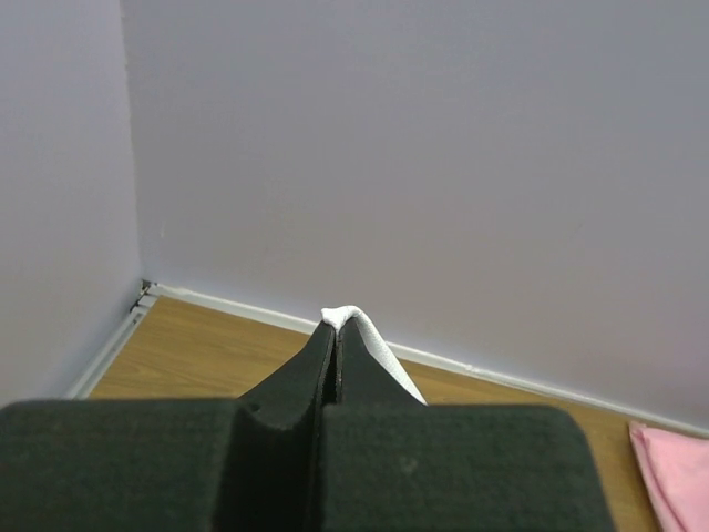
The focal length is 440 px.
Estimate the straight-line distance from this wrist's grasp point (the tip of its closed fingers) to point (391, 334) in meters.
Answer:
0.653

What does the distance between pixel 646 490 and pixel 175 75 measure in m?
0.939

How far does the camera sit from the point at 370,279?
72.2cm

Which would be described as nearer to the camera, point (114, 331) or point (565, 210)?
point (565, 210)

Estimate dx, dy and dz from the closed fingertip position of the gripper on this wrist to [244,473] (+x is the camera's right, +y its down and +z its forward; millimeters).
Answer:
(-4, 0, -109)

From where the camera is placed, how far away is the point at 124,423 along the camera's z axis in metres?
0.032

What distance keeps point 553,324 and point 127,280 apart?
0.725 meters

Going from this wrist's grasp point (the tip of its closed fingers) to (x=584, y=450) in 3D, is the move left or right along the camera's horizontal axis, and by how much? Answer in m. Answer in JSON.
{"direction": "right", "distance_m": 0.023}

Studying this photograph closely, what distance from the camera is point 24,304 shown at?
48.8cm

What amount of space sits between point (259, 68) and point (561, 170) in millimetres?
413

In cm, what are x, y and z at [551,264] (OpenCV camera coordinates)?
(29.9, -1.1, 66.6)

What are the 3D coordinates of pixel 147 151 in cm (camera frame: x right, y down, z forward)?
(-30.5, -17.5, 62.8)

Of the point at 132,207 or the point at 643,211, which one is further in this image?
the point at 132,207

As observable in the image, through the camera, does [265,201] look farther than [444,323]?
No

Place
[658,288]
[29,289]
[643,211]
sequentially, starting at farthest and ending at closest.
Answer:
[658,288] > [643,211] > [29,289]

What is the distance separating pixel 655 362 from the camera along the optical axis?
0.763 metres

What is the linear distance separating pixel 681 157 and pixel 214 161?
625 mm

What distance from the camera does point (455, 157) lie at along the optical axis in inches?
22.88

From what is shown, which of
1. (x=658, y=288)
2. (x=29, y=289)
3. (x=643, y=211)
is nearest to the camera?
(x=29, y=289)

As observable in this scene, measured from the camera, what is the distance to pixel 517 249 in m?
0.657

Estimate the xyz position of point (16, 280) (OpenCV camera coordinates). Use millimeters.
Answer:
(-369, 10, 464)

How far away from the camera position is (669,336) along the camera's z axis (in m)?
0.723

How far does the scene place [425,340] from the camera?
2.596ft

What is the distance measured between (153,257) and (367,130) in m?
0.438

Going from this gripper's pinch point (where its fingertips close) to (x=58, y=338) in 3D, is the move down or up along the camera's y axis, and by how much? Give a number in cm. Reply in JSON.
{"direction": "down", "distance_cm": 7.1}

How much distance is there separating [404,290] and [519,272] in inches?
7.24

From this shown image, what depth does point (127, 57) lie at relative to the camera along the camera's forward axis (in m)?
0.548
